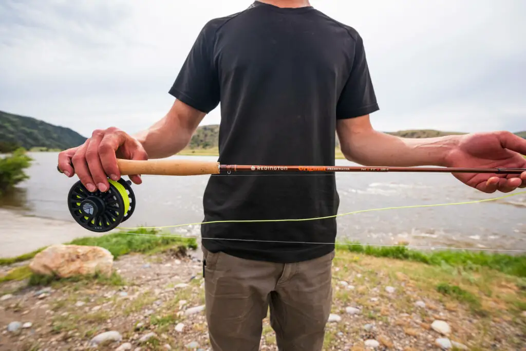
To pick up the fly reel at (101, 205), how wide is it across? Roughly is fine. ~4 inches
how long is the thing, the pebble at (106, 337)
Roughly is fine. ~4 inches
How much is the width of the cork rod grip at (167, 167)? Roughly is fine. ~1 inch
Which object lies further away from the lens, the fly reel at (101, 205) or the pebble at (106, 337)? the pebble
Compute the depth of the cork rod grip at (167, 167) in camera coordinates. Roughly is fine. ~21 inches
